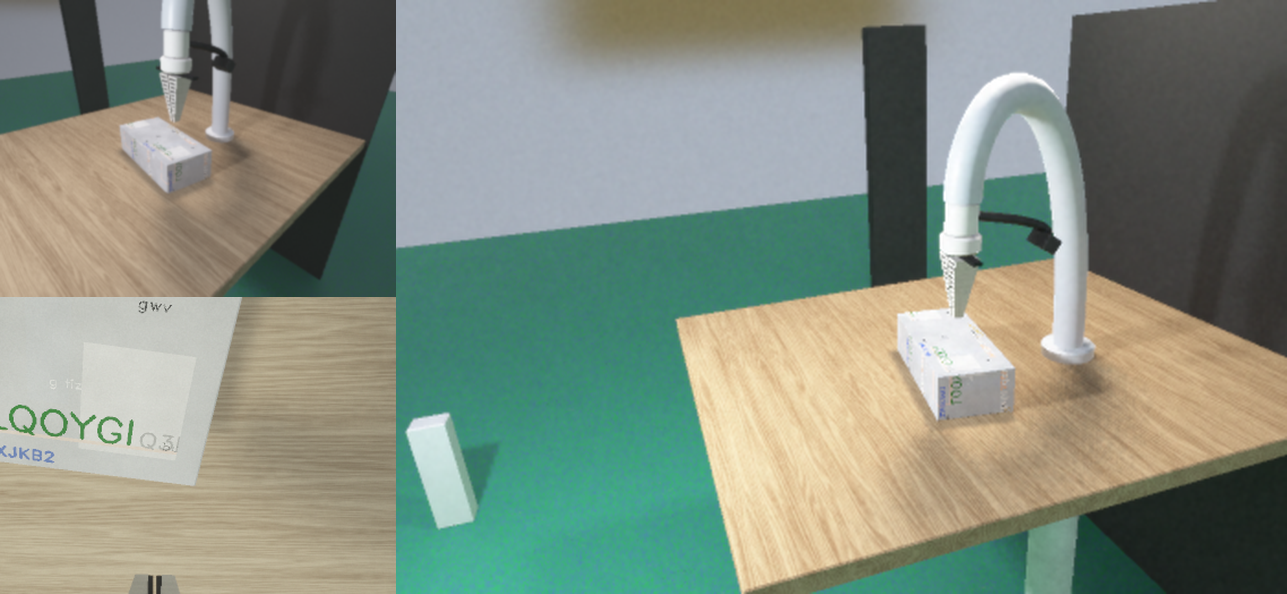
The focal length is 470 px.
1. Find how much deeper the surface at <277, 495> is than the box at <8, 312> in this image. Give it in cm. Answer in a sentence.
The depth of the surface at <277, 495> exceeds that of the box at <8, 312> by 17.0 cm.
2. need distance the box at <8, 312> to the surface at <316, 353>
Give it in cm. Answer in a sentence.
Going straight from the box at <8, 312> to the surface at <316, 353> covers 17.2 cm.
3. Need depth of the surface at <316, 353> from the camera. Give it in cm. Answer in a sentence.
The z-distance from the camera to the surface at <316, 353> is 27.1 cm.
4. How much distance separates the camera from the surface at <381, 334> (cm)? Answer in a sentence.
From the look of it, the surface at <381, 334> is 26.6 cm from the camera.
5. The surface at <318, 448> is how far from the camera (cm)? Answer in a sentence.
The camera is separated from the surface at <318, 448> by 31.6 cm.
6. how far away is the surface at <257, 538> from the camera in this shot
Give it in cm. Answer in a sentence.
The distance from the camera to the surface at <257, 538> is 37.1 cm.
